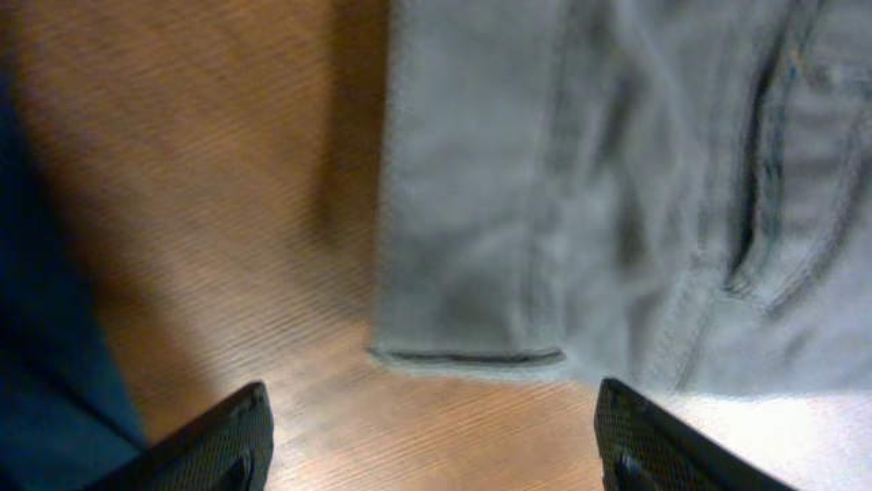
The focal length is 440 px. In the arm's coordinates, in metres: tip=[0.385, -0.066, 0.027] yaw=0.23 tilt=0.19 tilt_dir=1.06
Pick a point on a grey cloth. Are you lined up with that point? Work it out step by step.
Grey cloth: pixel (628, 206)
Spot straight below the gripper: (419, 327)
Offset right in the image ≈ 0.058 m
Offset up in the image ≈ 0.035 m
Image right, in the arm's axes = (cos(yaw), sin(yaw)) = (cos(0.23), sin(0.23)) = (0.974, 0.228)
Image up, in the arm's axes = (-sin(yaw), cos(yaw)) = (-0.228, 0.974)
Move = offset right × image right + offset up × image up = 0.058 × (0.974, 0.228) + 0.035 × (-0.228, 0.974) = (0.049, 0.047) m
Goal = tip + move = (0.385, -0.066) + (0.049, 0.047) = (0.434, -0.019) m
Distance to move = √(0.049² + 0.047²) = 0.068 m
Lined up (within 0.02 m)? 0.068 ≥ 0.02, so no
